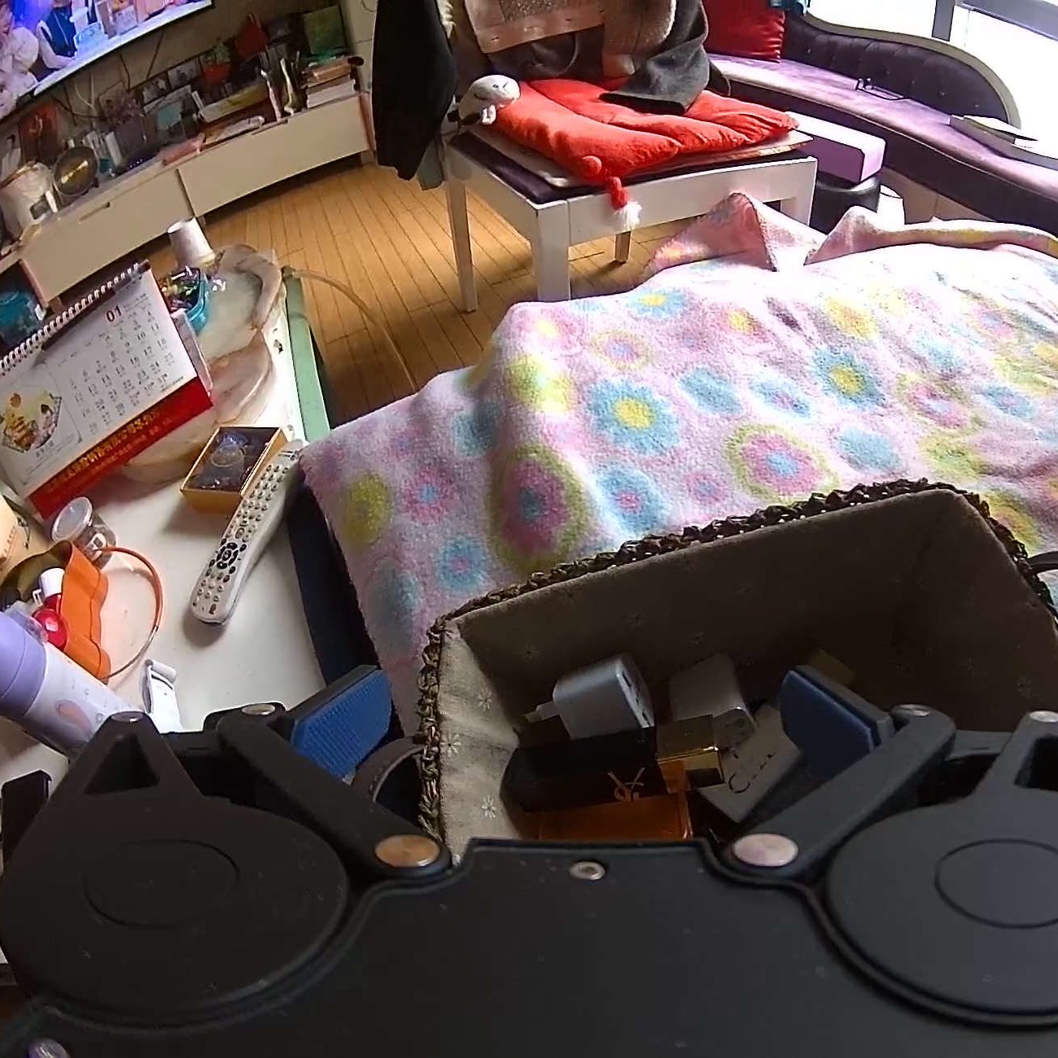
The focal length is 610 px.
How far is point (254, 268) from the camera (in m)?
0.757
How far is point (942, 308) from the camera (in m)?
0.509
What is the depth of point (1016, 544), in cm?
19.8
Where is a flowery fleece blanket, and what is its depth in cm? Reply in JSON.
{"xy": [828, 408], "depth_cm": 43.3}
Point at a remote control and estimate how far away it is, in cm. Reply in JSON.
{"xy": [247, 530], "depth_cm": 45.4}
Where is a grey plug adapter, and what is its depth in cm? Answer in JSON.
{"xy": [605, 697], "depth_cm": 22.7}
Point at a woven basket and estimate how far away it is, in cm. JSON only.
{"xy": [747, 587], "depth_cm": 24.1}
